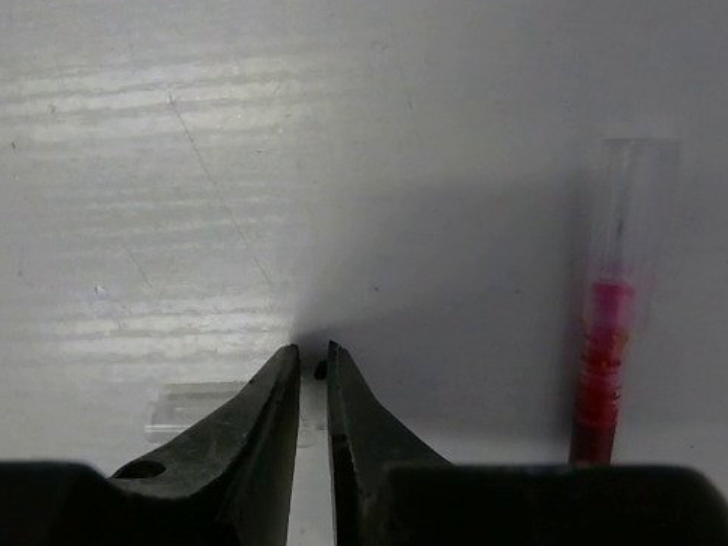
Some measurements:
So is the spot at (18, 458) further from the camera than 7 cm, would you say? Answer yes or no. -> yes
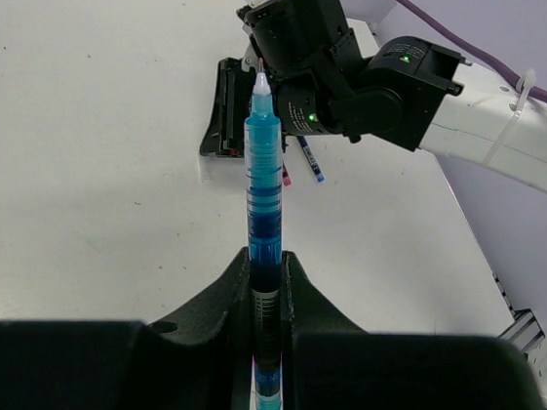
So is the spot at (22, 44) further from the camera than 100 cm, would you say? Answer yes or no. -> no
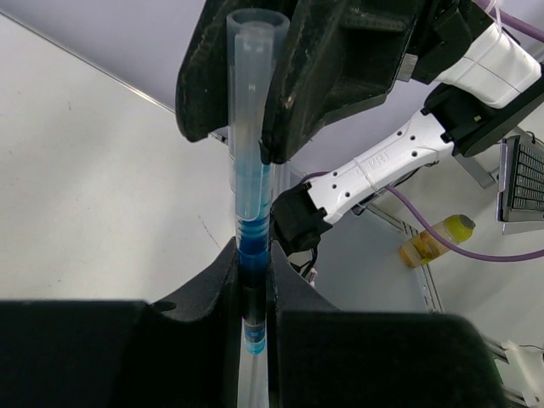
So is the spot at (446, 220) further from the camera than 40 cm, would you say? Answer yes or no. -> yes
